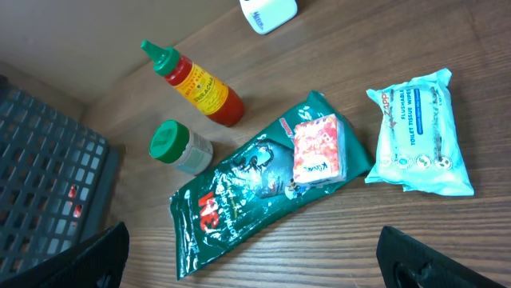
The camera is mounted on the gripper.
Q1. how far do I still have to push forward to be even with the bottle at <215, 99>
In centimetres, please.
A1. Looks like 31.0 centimetres.

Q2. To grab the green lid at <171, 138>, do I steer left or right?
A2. I'm going with left.

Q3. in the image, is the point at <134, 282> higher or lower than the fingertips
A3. The point at <134, 282> is lower in the image.

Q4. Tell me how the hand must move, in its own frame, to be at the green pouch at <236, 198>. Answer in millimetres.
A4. Move the gripper 23 millimetres left, 143 millimetres down and 217 millimetres forward.

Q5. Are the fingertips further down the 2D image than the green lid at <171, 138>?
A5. Yes.

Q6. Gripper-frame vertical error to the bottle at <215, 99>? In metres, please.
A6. In the gripper's own frame, the vertical correction needed to align with the bottle at <215, 99> is 0.031 metres down.

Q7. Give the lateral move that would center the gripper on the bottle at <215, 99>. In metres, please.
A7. Estimate: 0.058 metres left.

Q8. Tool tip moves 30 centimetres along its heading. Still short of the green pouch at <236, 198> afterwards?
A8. No.

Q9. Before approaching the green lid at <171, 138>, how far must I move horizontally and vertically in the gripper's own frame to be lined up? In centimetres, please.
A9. In the gripper's own frame, pointing the fingers straight at the green lid at <171, 138> calls for a shift of 12.2 centimetres left and 8.1 centimetres down.

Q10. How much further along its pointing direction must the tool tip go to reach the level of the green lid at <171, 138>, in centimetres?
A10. 27.7 centimetres along the approach axis.

